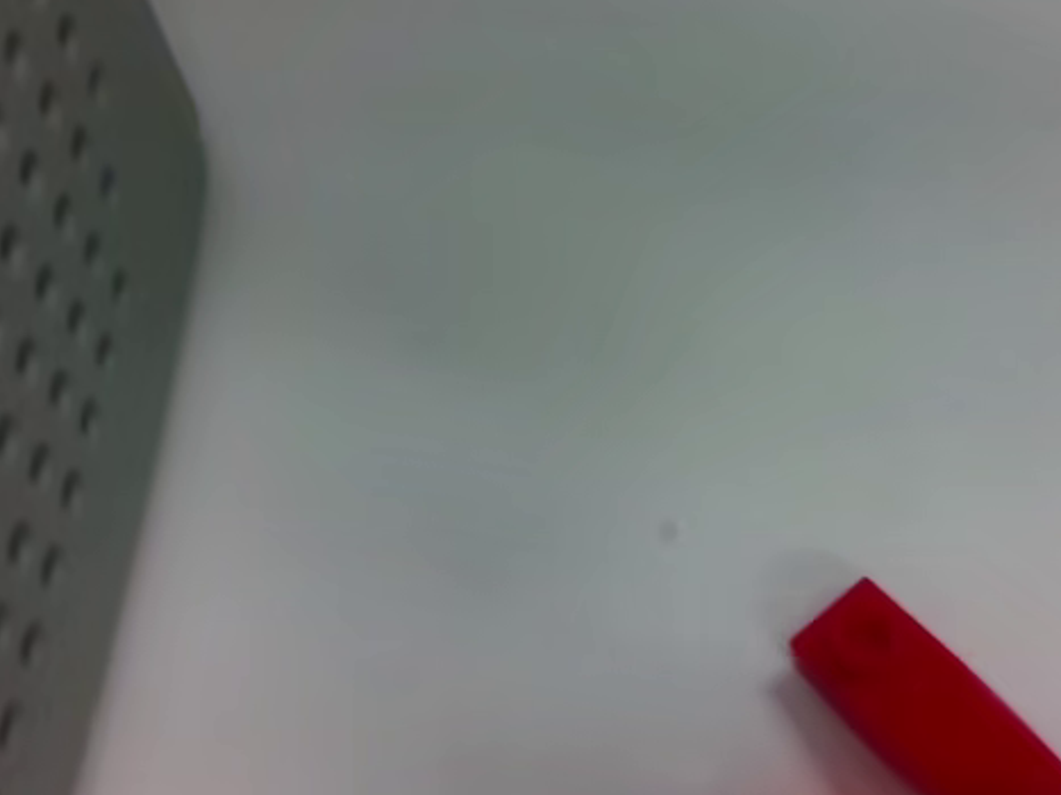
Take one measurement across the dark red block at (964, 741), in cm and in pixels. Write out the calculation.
True span ~ 1.7 cm
Edge pixels: (911, 789), (1006, 704)
Span in the image = sqrt((1006 - 911)**2 + (789 - 704)**2) = 127 px
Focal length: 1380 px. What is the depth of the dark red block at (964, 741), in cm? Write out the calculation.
Depth = focal length * true span / span in the image = 1380 * 1.7 / 127 = 18.5 cm
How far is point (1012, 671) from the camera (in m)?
0.20
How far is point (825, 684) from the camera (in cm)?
19.6
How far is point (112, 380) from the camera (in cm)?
19.4
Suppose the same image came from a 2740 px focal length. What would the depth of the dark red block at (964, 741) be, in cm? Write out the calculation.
Depth = focal length * true span / span in the image = 2740 * 1.7 / 127 = 36.7 cm
